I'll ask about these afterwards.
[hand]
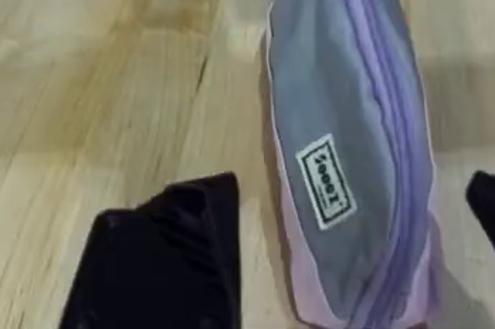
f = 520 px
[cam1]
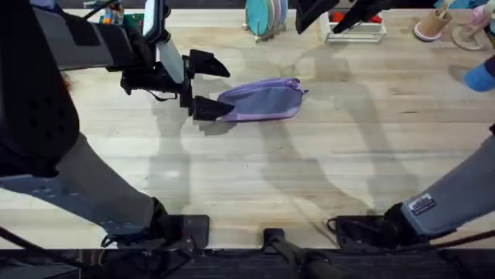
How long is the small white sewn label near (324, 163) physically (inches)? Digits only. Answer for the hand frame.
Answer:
1.5
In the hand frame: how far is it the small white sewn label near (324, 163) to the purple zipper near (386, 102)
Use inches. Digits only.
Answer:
1.5
